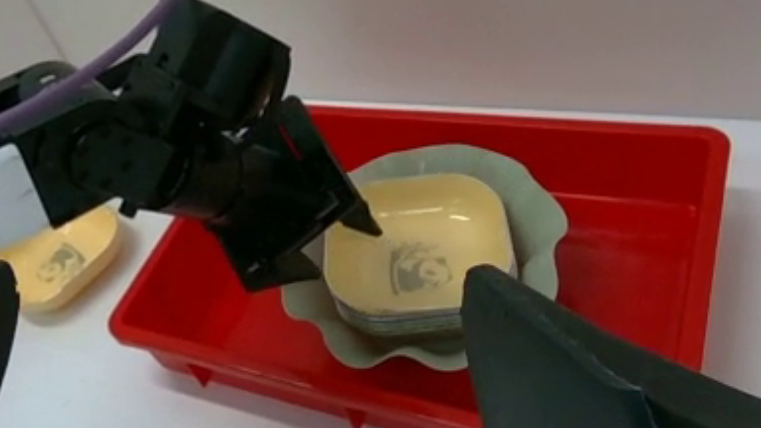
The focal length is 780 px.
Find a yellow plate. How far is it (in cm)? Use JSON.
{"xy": [56, 262], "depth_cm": 84.5}
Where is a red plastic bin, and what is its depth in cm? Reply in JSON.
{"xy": [637, 187], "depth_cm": 64.8}
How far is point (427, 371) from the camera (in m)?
0.600
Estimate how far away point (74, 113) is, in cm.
37.1
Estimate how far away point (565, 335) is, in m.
0.104
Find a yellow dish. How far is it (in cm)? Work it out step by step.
Location: (442, 222)
Edge pixels: (326, 250), (510, 237)
Size in pixels = √((510 − 326)² + (250 − 237)²) = 184 px
Physical size ≈ 14.7 cm
Depth = focal length × physical size ÷ size in pixels = 780 × 14.7 ÷ 184 = 62.3 cm
